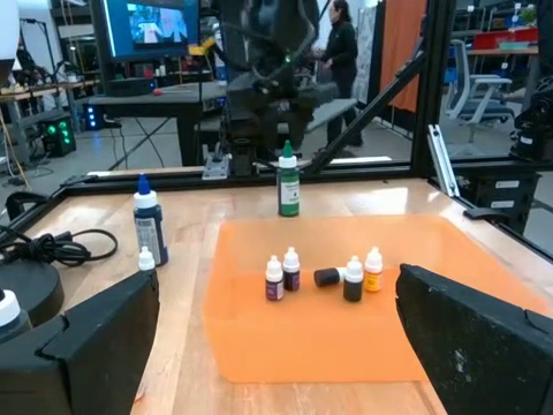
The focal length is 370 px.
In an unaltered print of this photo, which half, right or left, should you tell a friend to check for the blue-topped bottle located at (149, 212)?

left

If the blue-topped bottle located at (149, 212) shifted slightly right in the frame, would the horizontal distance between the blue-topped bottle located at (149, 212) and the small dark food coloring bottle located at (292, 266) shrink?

yes

